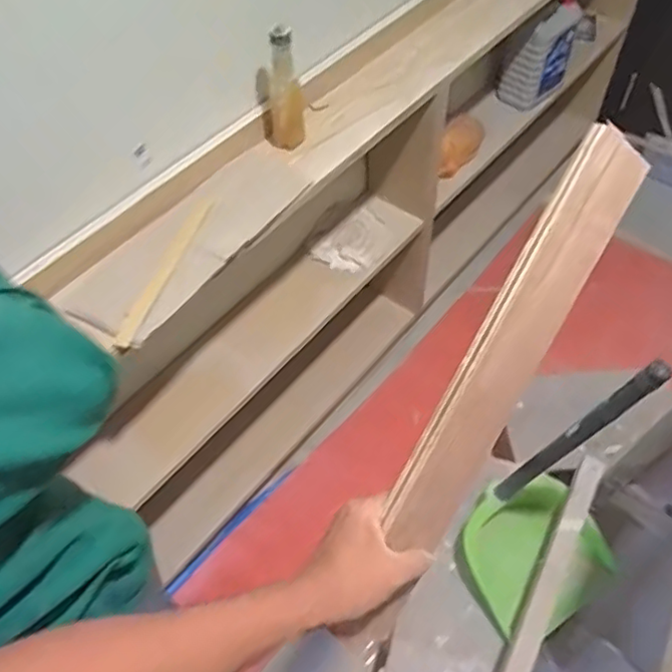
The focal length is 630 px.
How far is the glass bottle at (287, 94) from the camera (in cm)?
99.1
